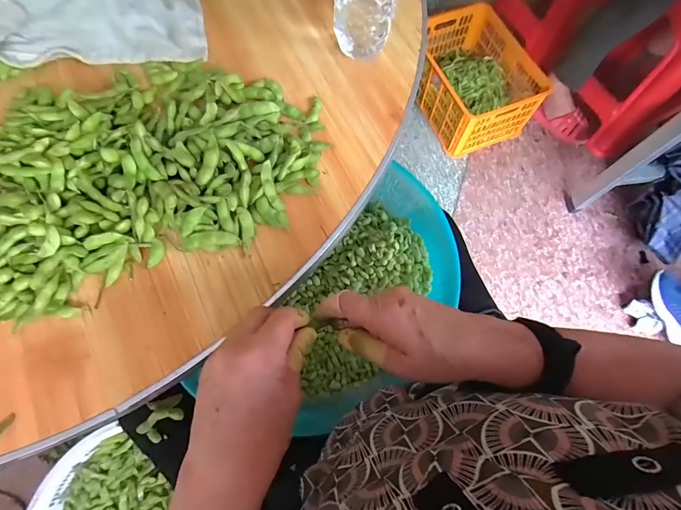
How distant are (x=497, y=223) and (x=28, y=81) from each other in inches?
47.14

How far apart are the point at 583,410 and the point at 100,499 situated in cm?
90.0

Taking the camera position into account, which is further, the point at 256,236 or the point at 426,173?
the point at 426,173

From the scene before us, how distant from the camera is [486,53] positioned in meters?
1.32

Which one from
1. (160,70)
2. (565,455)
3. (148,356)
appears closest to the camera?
(565,455)

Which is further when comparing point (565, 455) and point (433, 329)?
point (433, 329)

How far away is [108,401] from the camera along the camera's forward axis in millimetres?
300

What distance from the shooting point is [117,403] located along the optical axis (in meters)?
0.30

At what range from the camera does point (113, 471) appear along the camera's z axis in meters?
0.71

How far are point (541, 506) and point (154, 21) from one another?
1.980 feet

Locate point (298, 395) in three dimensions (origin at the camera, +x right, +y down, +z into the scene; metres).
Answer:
(-0.029, 0.098, 0.242)

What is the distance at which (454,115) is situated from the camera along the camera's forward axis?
3.875 feet

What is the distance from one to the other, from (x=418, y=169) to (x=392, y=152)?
93.3 centimetres

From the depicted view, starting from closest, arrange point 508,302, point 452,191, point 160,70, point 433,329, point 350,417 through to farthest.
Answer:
point 433,329
point 350,417
point 160,70
point 508,302
point 452,191

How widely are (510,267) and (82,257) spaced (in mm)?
1134

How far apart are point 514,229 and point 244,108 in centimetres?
107.1

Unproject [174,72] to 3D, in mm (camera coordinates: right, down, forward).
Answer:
(-199, -219, 418)

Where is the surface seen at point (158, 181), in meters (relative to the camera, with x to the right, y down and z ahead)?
(-0.183, -0.074, 0.350)

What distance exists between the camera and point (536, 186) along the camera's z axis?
1244 mm

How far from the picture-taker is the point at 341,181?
37.7cm

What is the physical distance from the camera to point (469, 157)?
1.29 meters

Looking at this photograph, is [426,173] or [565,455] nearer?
[565,455]

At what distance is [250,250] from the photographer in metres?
0.34
